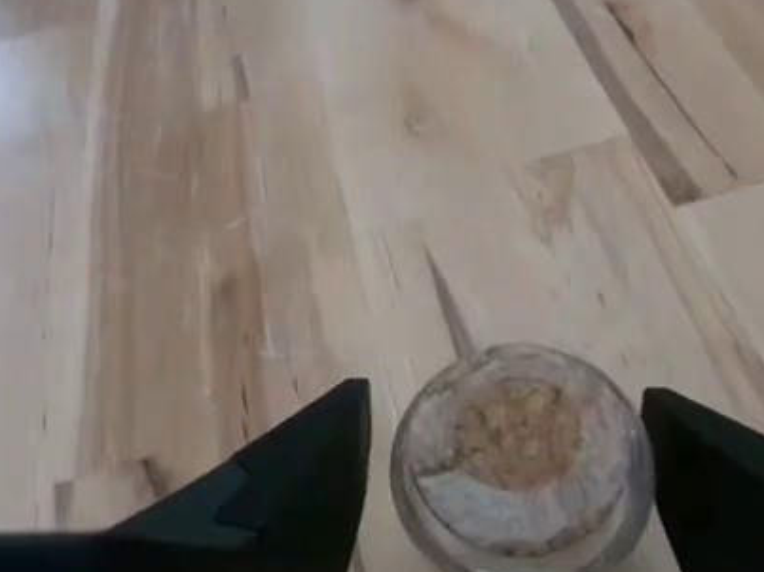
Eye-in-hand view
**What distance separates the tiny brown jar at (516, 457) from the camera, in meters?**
0.091

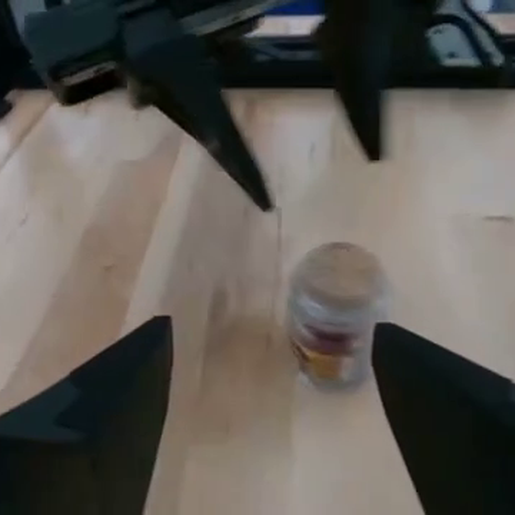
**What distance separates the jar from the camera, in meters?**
0.175

